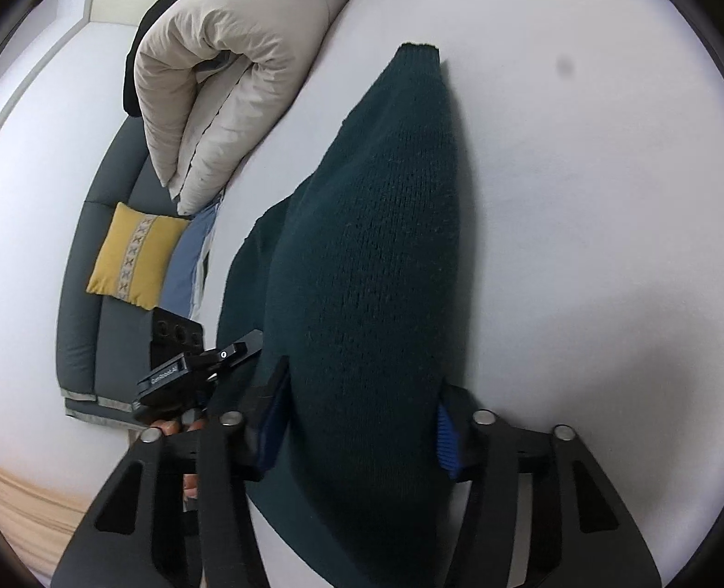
1. How far does the spot at 371,426 lie from the point of view of this shot? Use inches. Format: JSON
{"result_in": 3.5}
2. What's the distance between the spot at 432,336 and the spot at 476,425? Use inches. Format: JSON
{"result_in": 1.3}
3. Depth ordering question: the spot at 476,425 in front of the spot at 447,267 relative to the camera? Format: JSON
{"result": true}
4. Which is closer to where the photo was taken from, the spot at 118,217 or the spot at 527,462? Format: JSON
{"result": "spot at 527,462"}
